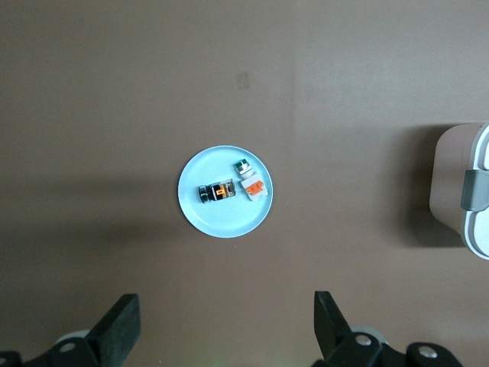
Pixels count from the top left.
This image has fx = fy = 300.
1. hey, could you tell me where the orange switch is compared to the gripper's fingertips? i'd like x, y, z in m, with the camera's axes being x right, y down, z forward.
(-0.046, -0.052, 0.395)
